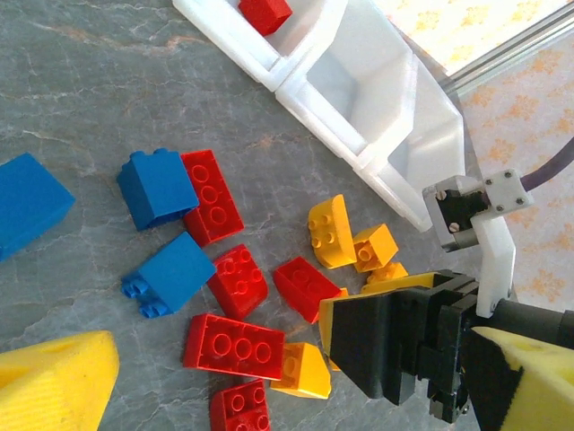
Gripper needs to face the white three-compartment tray located at (x=337, y=65). What's the shift across and up/down? Measure in centimetres. right by 6.3 centimetres / up by 5.0 centimetres
After going 30 centimetres forward, am I still short of the white three-compartment tray located at (x=337, y=65)? Write 1 for yes and 0 for no. 1
What movement along the gripper's own three axes takes its tips to the blue brick located at (x=37, y=202)? Measure in centimetres. left by 12.1 centimetres / up by 0.5 centimetres / forward by 8.3 centimetres
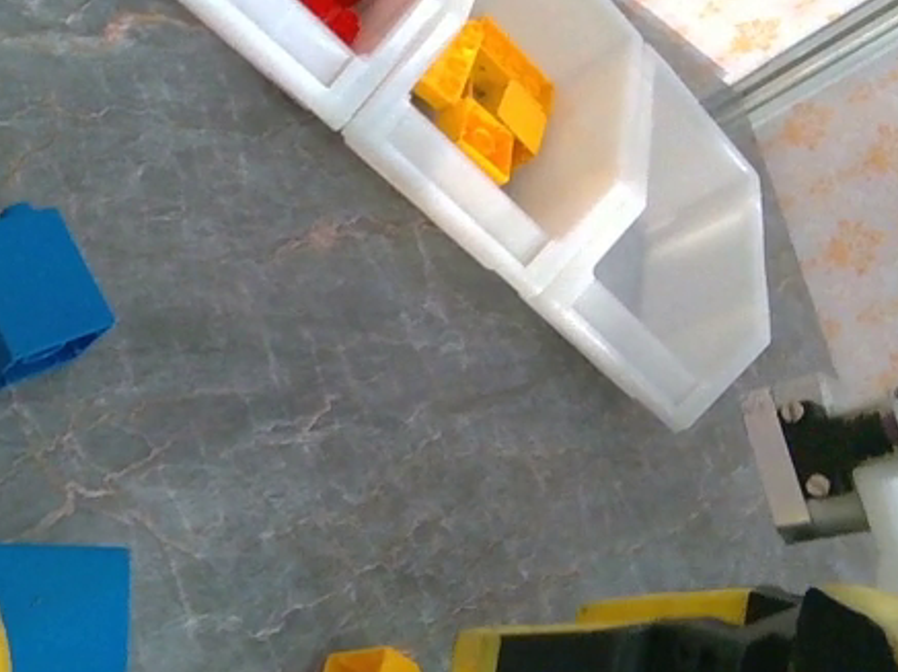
After going 31 centimetres forward, am I still short of the blue brick located at (x=13, y=292)? Write 1 for yes and 0 for no. 0
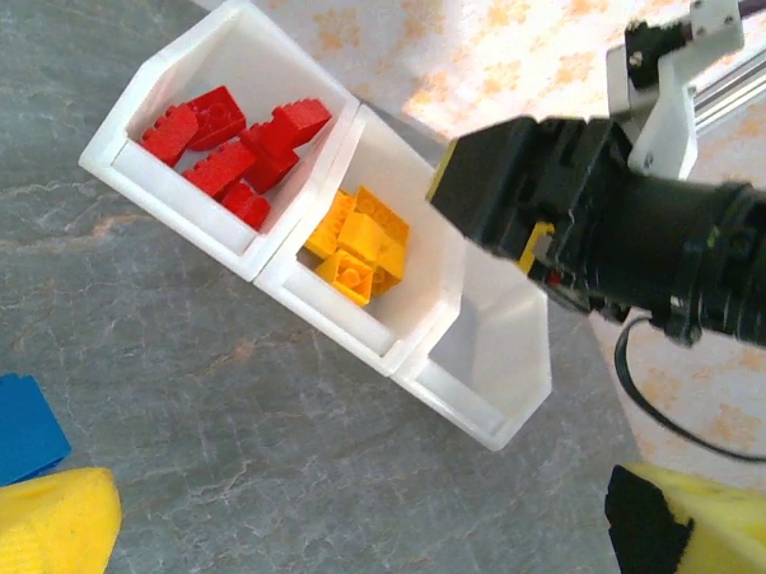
After going 5 centimetres forward, am I still short of the blue brick located at (x=9, y=439)? Write 1 for yes and 0 for no. 1
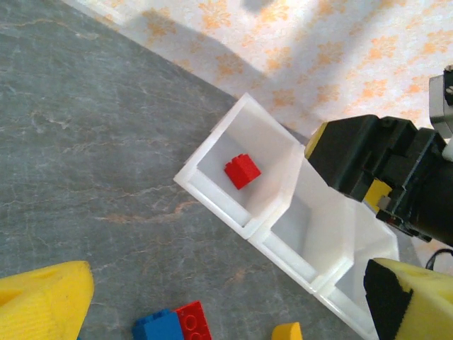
After going 12 centimetres forward, am I still short of the blue brick located at (x=159, y=326)? Write 1 for yes and 0 for no. 0
